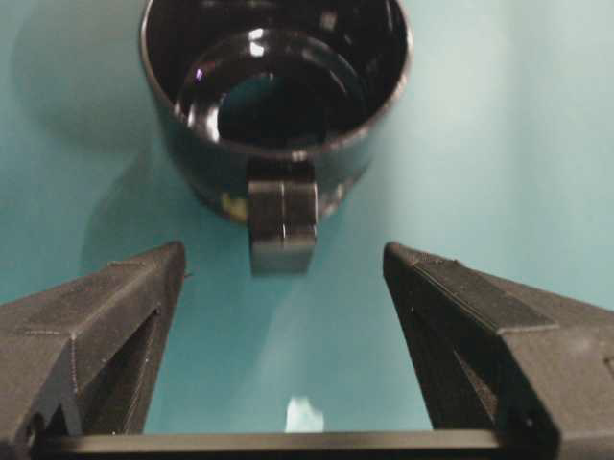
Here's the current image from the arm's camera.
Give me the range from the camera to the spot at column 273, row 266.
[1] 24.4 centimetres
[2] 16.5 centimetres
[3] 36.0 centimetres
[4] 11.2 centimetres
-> 2
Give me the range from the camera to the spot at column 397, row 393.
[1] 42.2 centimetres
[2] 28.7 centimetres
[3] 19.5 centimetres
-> 3
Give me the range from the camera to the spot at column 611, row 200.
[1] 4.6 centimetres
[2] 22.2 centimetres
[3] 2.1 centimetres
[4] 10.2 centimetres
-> 2
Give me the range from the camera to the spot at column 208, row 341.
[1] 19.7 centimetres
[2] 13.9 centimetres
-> 1
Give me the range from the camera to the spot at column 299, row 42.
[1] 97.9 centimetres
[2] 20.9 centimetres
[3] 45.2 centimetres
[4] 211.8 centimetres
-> 2
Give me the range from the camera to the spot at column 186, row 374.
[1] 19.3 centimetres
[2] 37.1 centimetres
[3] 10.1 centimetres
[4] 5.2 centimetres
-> 1
